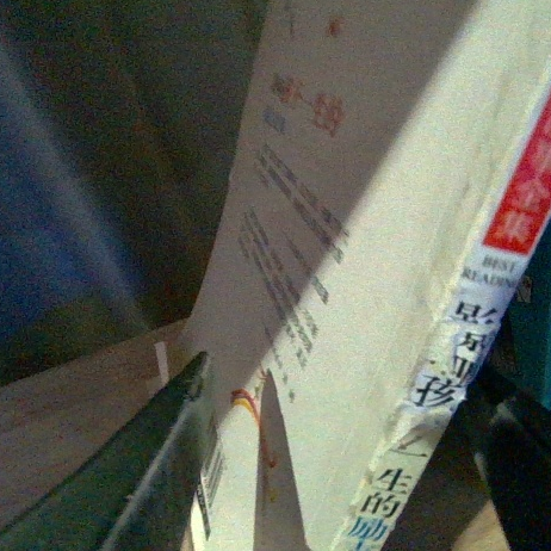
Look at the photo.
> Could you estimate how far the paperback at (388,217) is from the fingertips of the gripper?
Around 1.4 in
